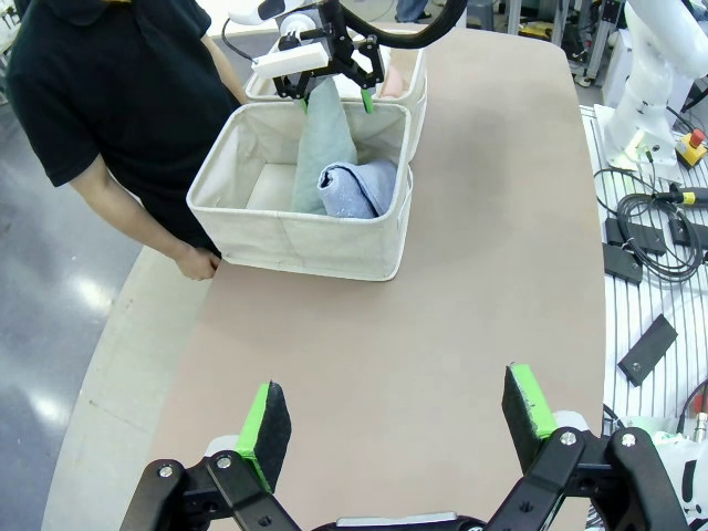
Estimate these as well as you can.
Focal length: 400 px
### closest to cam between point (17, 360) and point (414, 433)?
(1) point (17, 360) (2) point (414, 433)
2

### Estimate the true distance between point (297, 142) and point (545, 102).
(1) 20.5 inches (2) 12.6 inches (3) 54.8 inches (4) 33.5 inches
1

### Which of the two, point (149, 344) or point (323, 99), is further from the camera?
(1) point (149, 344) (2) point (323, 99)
1

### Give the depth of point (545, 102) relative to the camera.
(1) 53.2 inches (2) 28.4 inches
2

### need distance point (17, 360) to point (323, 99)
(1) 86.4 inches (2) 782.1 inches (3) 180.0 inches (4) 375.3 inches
1

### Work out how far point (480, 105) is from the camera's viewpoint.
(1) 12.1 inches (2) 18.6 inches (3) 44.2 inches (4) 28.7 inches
4

